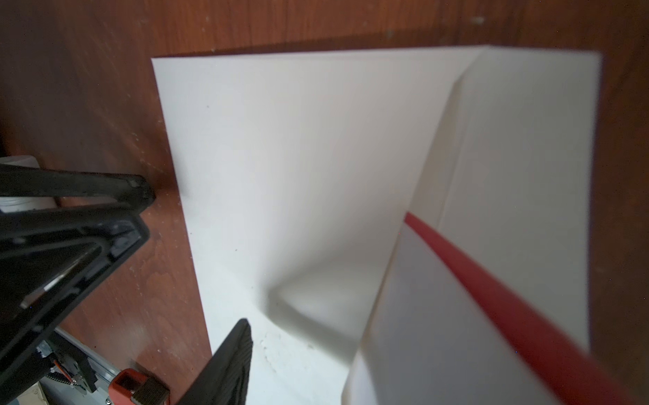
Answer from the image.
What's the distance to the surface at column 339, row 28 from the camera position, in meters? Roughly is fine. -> Maybe 0.06 m.
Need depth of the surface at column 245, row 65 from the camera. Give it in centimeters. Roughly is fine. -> 7 cm, roughly.
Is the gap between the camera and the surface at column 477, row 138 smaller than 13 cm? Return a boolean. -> true
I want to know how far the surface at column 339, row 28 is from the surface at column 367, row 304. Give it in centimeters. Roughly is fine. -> roughly 8 cm
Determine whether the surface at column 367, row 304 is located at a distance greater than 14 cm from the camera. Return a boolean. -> false
